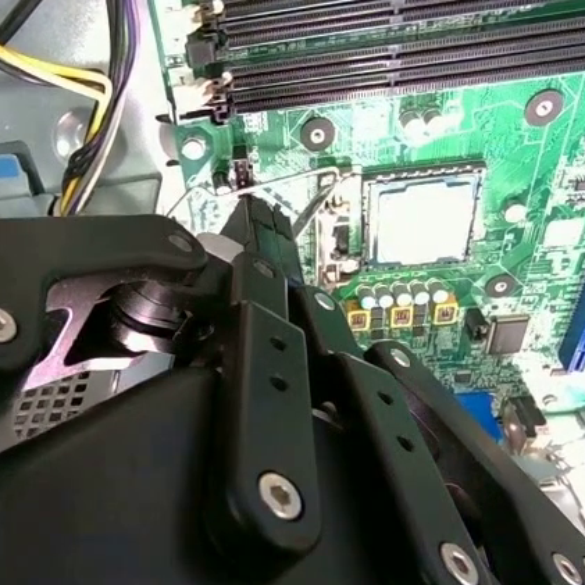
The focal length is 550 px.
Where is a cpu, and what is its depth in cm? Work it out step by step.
Location: (425, 217)
Opposite edges: (364, 223), (474, 216)
Size in pixels = sqrt((474 - 364)^2 + (223 - 216)^2) = 110 px
Physical size ≈ 4.0 cm
Distance = focal length * physical size / size in pixels = 550 * 4.0 / 110 = 20.0 cm
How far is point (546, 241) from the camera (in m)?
0.22
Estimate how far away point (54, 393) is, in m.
0.13
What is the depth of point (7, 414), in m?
0.08
